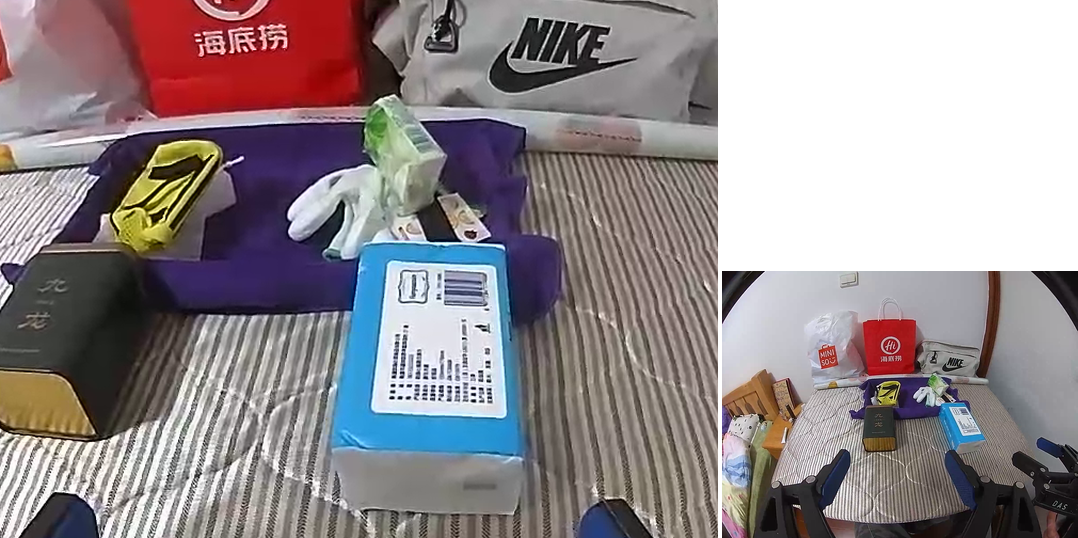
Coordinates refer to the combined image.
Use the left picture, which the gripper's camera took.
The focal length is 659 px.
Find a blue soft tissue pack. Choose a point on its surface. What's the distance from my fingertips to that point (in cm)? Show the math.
Where the fingertips would meet: pixel (345, 503), depth ≈ 12.9 cm
Blue soft tissue pack: pixel (438, 366), depth ≈ 32.5 cm
Forward = object depth − fingertip depth = 32.5 − 12.9 = 19.6 cm
Right of the fingertips ≈ 4.8 cm
Down from the fingertips ≈ -1.4 cm
Straight-line distance = √(forward² + right² + down²) = √(19.6² + 4.8² + (-1.4)²) = 20.2 cm
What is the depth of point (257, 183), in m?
0.568
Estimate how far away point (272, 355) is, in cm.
42.5
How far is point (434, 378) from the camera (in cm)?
31.9
